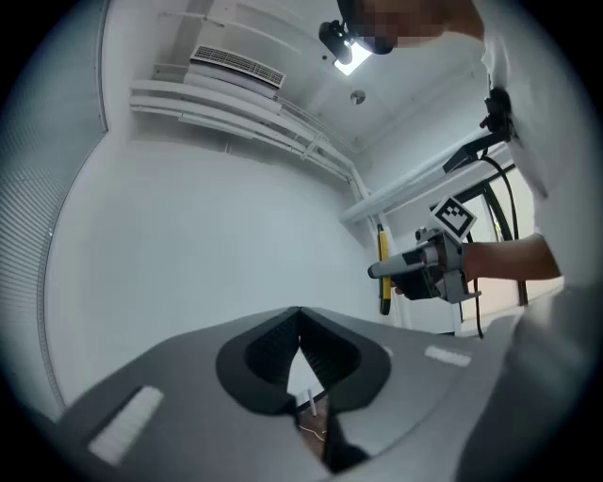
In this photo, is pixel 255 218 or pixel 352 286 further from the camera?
pixel 352 286

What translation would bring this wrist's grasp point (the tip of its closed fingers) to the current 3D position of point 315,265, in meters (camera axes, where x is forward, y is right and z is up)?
(1.220, 0.122, -0.198)

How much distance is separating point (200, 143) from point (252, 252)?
120.4 cm

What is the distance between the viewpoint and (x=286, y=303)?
1028 millimetres

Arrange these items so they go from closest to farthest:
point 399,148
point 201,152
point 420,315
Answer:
point 201,152 < point 420,315 < point 399,148

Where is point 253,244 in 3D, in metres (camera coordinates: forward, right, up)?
(1.058, -0.364, -0.036)

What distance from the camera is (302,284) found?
3.853 ft

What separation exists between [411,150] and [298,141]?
145.8 centimetres

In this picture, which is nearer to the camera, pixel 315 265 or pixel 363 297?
pixel 315 265

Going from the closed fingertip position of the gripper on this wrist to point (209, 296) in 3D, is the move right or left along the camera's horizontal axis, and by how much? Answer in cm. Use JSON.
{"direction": "left", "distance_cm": 57.1}

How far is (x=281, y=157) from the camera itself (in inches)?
65.74

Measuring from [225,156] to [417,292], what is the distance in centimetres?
163.6

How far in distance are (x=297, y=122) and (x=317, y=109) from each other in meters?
0.585

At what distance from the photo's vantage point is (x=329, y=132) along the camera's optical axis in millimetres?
1606

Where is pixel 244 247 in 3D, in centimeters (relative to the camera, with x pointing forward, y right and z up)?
(100.5, -41.9, -5.6)

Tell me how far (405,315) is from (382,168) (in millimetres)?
1884

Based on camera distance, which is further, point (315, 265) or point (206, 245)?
point (315, 265)

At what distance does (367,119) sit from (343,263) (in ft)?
6.910

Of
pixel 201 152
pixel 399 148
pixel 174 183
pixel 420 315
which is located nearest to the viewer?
pixel 174 183

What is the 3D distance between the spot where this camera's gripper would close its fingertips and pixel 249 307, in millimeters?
927

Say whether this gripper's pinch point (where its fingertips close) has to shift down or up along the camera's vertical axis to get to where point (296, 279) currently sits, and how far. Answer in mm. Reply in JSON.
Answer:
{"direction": "down", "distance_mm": 277}

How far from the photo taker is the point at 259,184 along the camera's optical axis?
1.306 m

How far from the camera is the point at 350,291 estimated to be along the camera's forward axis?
1499 millimetres

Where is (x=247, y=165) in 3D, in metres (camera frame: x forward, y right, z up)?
(1.301, -0.550, 0.759)

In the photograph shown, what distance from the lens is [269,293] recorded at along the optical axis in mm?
987

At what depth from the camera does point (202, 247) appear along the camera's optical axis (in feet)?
2.709

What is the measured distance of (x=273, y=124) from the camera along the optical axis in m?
1.220
